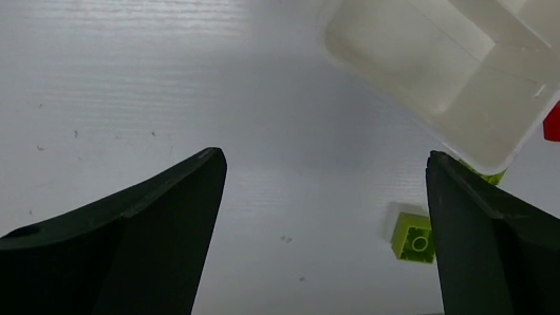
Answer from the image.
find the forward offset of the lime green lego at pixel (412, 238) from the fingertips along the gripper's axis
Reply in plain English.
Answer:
Around 5.3 cm forward.
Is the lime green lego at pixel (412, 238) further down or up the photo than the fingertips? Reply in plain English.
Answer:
The lime green lego at pixel (412, 238) is further down in the photo.
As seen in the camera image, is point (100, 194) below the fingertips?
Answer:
Yes.
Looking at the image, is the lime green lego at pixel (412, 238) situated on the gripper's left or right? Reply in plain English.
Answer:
Right, that's it.
